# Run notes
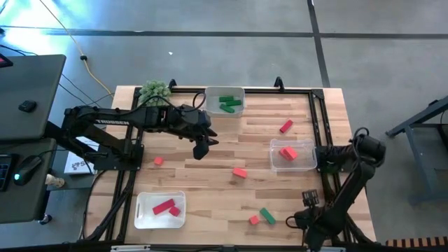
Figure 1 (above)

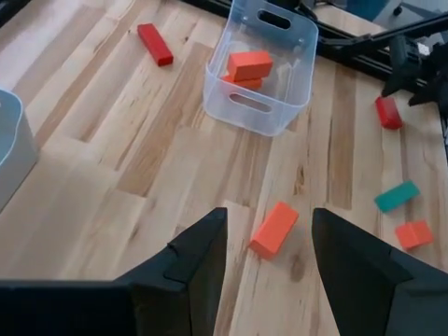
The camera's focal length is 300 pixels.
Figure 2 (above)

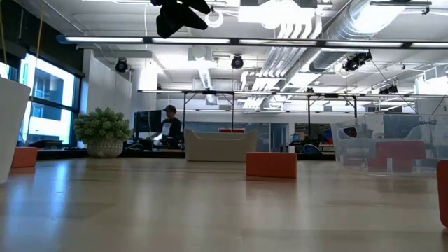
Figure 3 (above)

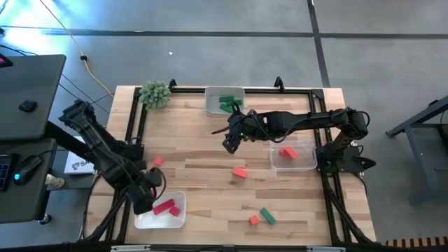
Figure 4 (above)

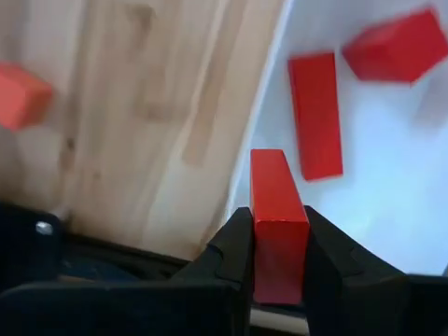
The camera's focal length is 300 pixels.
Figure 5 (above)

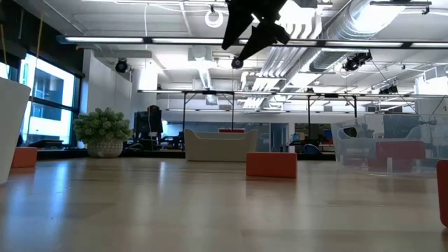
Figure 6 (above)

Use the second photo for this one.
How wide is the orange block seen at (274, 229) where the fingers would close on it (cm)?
3 centimetres
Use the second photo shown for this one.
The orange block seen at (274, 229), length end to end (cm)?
7 centimetres
